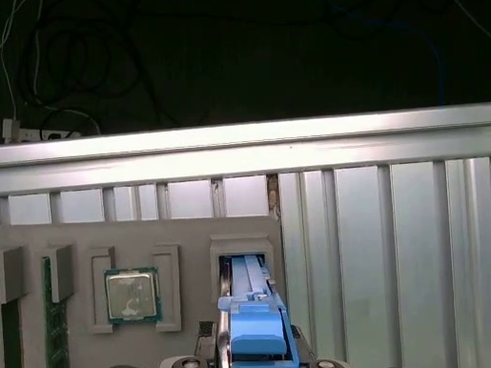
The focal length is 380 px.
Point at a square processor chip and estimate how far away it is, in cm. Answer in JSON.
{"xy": [132, 292], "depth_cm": 25.8}
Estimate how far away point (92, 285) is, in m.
0.26
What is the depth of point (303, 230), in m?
0.28
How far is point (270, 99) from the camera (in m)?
1.10
